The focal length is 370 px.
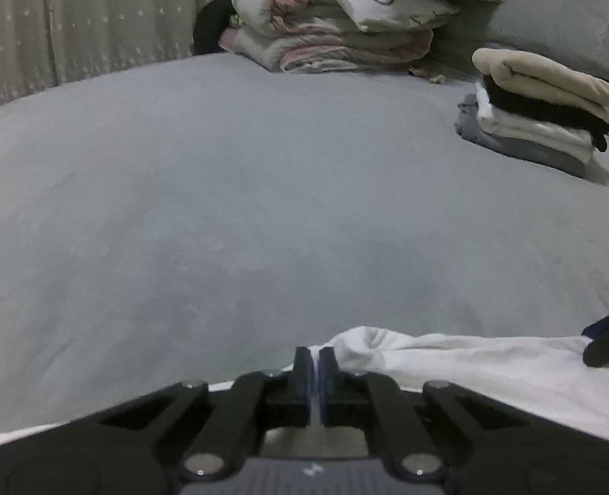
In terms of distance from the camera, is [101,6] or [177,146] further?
[101,6]

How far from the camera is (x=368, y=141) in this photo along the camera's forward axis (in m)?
0.422

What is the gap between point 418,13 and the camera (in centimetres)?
77.9

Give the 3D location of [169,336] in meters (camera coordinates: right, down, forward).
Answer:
(-0.069, 0.044, 0.174)

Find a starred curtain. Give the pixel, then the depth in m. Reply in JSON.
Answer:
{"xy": [68, 2], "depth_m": 1.423}

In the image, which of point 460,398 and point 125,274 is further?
point 125,274

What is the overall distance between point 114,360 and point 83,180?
0.251m

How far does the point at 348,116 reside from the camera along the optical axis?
1.675 ft

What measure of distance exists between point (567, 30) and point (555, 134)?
48.9 cm

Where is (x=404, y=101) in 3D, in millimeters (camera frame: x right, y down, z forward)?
(179, -268, 618)

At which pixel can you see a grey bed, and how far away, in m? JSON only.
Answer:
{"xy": [227, 226], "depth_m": 0.260}

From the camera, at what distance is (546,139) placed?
1.349ft

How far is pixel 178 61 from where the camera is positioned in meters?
1.093

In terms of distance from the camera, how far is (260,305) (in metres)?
0.196

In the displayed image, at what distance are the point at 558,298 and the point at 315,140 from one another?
0.307 m

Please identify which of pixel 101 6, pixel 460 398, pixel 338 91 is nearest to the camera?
pixel 460 398

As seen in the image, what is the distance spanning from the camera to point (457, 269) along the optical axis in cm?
22.7

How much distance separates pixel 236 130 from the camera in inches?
17.31

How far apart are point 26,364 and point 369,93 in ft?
2.225
